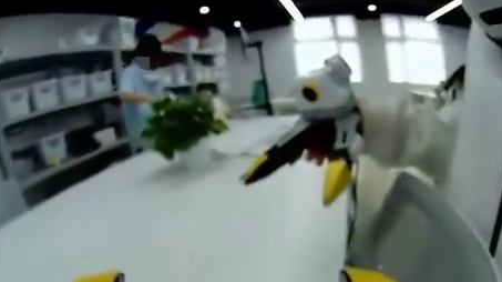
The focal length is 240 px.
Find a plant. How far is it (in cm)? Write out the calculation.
Pixel: (182, 121)
Edges: (148, 139), (212, 104)
Apparent span = √((212 − 148)² + (139 − 104)²) = 73 px
Physical span ≈ 29.3 cm
Depth = focal length × physical span ÷ apparent span = 240 × 29.3 ÷ 73 = 96.3 cm
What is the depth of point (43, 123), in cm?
197.1
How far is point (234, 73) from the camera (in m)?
5.169
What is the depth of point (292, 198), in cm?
63.0
